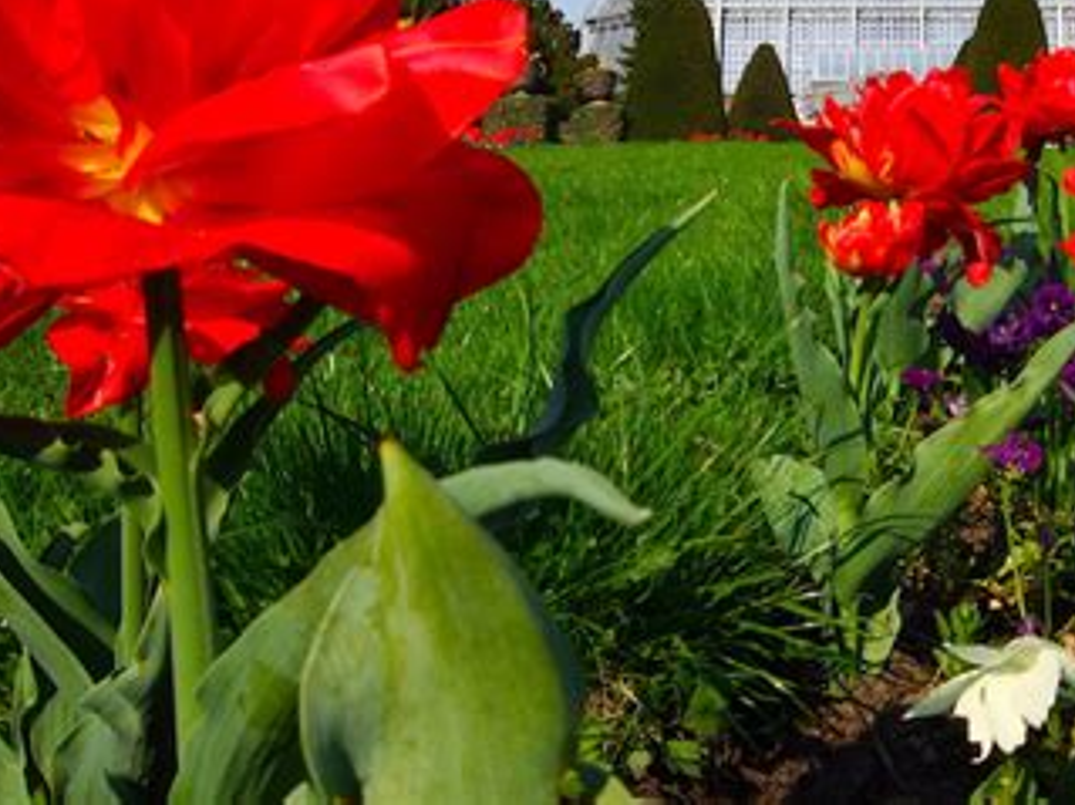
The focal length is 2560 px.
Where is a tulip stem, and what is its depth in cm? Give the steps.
Location: (180, 496)
Edge pixels: (163, 271), (180, 756)
Apparent size = √((180 − 163)² + (756 − 271)²) = 485 px
True size ≈ 11.0 cm
Distance from the camera = focal length × true size / apparent size = 2560 × 11.0 / 485 = 58.1 cm
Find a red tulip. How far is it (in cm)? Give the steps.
Location: (123, 331)
Edge pixels: (58, 358), (288, 294)
Apparent size = √((288 − 58)² + (358 − 294)²) = 239 px
True size ≈ 6.3 cm
Distance from the camera = focal length × true size / apparent size = 2560 × 6.3 / 239 = 67.5 cm
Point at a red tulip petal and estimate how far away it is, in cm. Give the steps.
Location: (342, 119)
Edge pixels: (139, 183), (524, 45)
Apparent size = √((524 − 139)² + (183 − 45)²) = 409 px
True size ≈ 8.7 cm
Distance from the camera = focal length × true size / apparent size = 2560 × 8.7 / 409 = 54.5 cm
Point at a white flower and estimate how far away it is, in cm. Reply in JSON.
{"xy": [1005, 692], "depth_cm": 69.9}
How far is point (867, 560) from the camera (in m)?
1.063
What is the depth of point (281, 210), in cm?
54.7
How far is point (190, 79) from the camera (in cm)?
56.1
